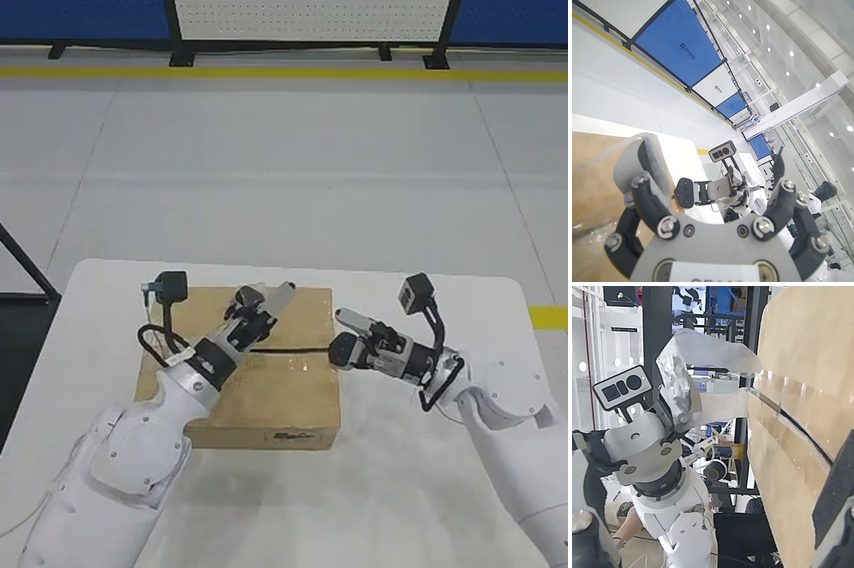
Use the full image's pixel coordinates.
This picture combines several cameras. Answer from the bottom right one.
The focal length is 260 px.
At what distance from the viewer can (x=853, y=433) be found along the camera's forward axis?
9.2cm

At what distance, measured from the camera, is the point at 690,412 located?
0.697 feet

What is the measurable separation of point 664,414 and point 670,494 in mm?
120

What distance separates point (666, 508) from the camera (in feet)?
1.079

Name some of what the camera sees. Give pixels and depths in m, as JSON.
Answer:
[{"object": "closed cardboard box", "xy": [848, 328], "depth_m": 0.121}]

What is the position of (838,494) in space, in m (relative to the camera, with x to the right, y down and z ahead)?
(0.041, 0.023, 0.083)

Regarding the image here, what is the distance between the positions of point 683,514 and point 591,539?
11.37 inches

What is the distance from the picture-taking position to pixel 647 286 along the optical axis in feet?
2.319

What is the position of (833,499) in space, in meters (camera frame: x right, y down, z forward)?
(0.040, 0.025, 0.084)

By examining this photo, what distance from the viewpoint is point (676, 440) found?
0.256 metres

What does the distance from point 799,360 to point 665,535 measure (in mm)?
300

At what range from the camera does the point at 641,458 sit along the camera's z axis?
245 mm

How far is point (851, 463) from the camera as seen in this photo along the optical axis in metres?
0.085

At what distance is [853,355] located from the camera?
115mm
